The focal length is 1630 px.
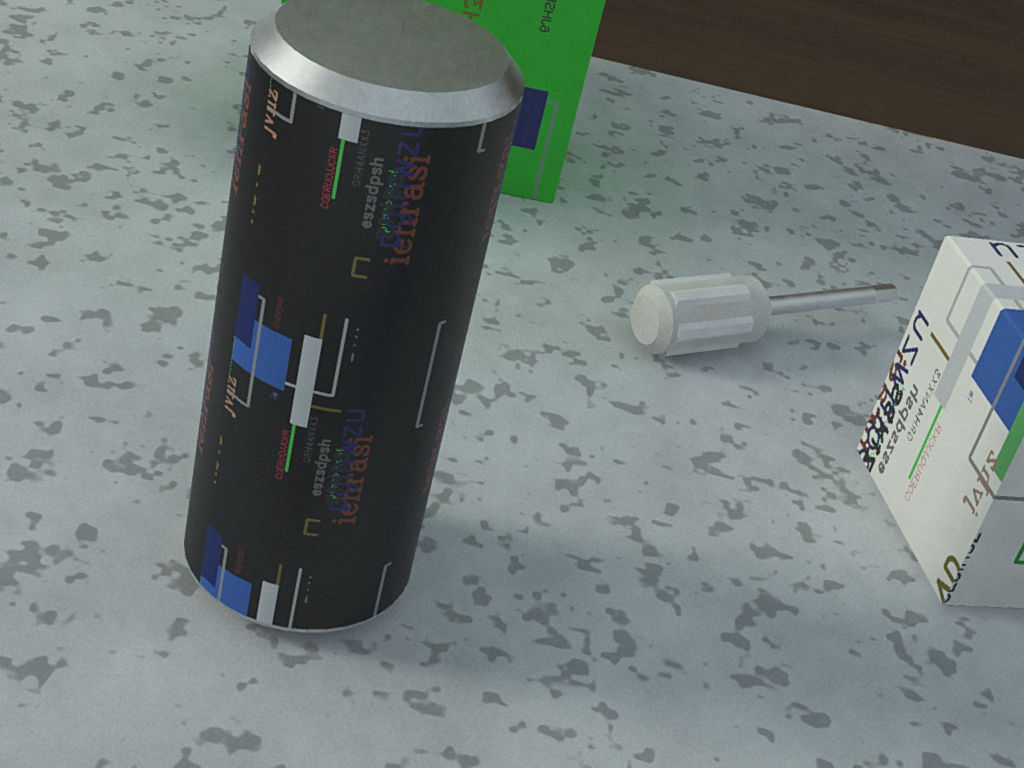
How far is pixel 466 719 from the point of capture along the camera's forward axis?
13.94 inches

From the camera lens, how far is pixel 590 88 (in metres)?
0.65

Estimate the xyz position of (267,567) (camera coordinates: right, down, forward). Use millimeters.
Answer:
(-52, 39, 350)

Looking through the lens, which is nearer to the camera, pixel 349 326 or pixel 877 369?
pixel 349 326

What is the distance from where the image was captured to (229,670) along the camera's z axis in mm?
351

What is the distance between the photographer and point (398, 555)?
0.36 m

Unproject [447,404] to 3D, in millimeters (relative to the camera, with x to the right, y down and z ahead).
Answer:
(-14, 4, 347)

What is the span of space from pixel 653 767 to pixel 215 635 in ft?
0.33

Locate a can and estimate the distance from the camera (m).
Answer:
(343, 302), 0.311 m

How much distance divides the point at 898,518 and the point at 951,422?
1.44 inches

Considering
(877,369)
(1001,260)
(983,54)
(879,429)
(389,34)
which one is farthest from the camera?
(983,54)

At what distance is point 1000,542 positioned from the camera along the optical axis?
16.22 inches

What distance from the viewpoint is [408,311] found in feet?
1.04

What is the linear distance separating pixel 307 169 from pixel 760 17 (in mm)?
563

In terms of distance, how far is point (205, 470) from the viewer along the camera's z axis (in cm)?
35.0

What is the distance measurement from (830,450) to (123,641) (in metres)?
0.22

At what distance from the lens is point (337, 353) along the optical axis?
318mm

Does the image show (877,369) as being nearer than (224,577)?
No
